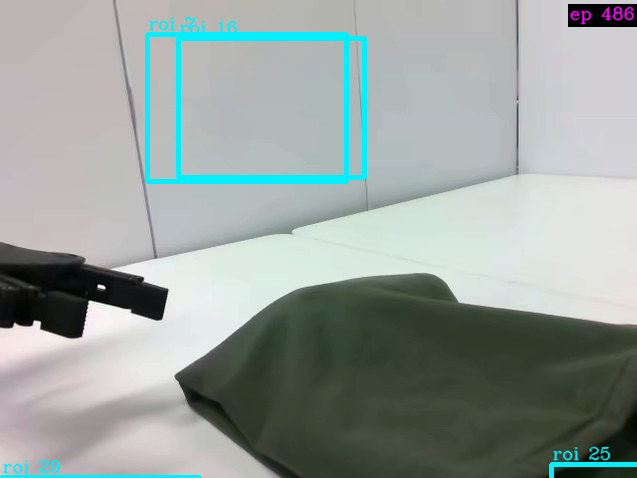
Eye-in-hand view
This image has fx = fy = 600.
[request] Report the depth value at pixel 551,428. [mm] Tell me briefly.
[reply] From the lens, pixel 551,428 is about 325 millimeters away.
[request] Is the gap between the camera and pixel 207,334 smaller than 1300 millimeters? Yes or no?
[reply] Yes.
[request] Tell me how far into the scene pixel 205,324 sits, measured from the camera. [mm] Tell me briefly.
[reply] The camera sees pixel 205,324 at a depth of 563 millimeters.
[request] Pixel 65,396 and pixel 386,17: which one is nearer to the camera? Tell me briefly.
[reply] Of pixel 65,396 and pixel 386,17, nearest the camera position is pixel 65,396.
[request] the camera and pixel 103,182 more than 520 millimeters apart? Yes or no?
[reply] Yes.
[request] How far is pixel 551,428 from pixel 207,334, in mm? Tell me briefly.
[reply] The distance separating pixel 551,428 and pixel 207,334 is roughly 312 millimeters.
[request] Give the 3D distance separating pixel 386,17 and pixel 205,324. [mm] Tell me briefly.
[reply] In the real scene, pixel 386,17 and pixel 205,324 are separated by 670 millimeters, point to point.
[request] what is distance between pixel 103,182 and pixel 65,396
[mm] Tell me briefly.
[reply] Pixel 103,182 and pixel 65,396 are 402 millimeters apart.
